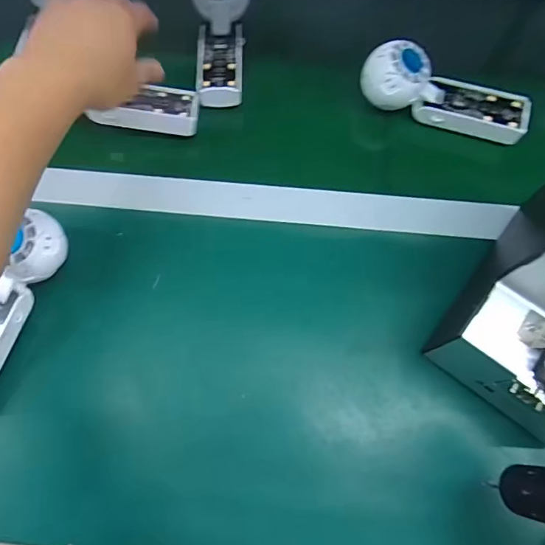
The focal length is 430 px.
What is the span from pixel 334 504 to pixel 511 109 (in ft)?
1.399

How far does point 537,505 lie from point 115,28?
17.05 inches

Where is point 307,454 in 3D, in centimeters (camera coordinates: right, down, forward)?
(3.2, 17.1, 40.9)

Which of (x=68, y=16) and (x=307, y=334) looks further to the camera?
(x=307, y=334)

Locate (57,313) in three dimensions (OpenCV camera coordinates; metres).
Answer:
(-0.198, 0.038, 0.387)

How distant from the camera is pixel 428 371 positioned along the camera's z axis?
38.4cm

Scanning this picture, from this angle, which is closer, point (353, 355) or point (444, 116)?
point (353, 355)

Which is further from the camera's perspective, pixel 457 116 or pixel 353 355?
pixel 457 116

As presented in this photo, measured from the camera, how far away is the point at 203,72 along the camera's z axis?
46.8 centimetres

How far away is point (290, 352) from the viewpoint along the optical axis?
0.433m

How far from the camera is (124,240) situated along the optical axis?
416mm

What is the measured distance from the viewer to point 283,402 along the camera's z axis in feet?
1.400

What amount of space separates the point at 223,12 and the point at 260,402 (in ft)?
1.384

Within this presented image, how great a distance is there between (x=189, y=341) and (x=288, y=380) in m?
0.107

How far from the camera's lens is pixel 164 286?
0.435 meters

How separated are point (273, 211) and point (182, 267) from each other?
109mm

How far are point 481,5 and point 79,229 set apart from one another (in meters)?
0.990

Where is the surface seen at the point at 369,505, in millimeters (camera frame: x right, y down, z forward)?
(83, 203, 382)

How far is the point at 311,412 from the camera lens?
0.418 metres

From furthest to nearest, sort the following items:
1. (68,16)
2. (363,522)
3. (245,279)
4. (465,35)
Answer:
(465,35) → (245,279) → (363,522) → (68,16)

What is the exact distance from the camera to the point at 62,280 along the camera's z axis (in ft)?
1.280

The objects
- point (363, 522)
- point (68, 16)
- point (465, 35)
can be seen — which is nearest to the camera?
point (68, 16)

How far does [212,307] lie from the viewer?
1.460 feet
